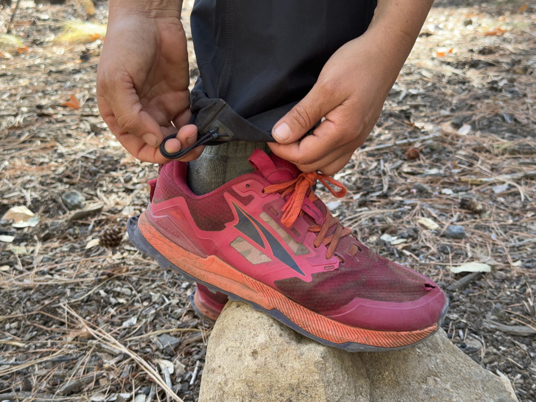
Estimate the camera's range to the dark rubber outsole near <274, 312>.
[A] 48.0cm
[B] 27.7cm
[A] 48.0cm

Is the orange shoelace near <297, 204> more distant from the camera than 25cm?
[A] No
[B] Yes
[B] Yes

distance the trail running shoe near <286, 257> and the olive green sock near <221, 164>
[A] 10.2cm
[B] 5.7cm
[A] 10.2cm

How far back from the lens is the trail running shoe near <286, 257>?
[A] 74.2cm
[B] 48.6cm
[B] 48.6cm

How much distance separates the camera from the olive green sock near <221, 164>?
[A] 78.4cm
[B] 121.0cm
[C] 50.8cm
[C] 50.8cm

